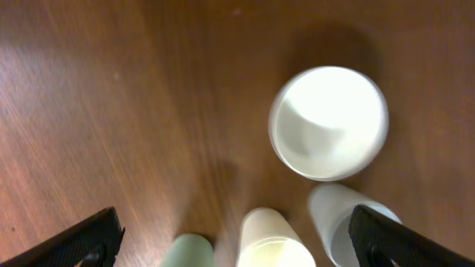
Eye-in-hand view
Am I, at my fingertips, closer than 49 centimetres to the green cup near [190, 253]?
Yep
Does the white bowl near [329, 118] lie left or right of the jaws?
right
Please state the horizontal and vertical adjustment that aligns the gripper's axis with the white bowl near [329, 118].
Right: 11.3 centimetres / down: 4.2 centimetres
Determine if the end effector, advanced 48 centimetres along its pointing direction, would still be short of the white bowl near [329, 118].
Nope
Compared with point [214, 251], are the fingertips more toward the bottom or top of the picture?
Top
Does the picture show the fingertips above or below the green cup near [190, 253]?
Above
